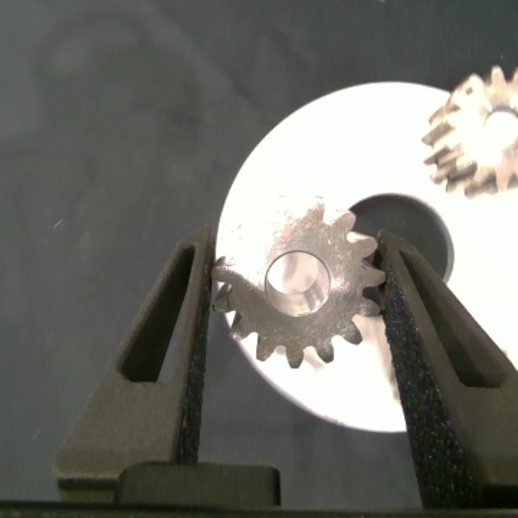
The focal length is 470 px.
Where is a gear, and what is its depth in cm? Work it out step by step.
Position in the image: (492, 143)
Edges: (472, 75), (512, 186)
Apparent size = sqrt((512 - 472)**2 + (186 - 75)**2) = 118 px
True size ~ 4.3 cm
Depth = focal length * true size / apparent size = 470 * 4.3 / 118 = 17.1 cm
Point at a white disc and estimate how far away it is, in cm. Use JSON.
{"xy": [343, 153], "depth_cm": 19.4}
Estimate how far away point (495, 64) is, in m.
0.20
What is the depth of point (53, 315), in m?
0.20
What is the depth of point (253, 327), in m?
0.11
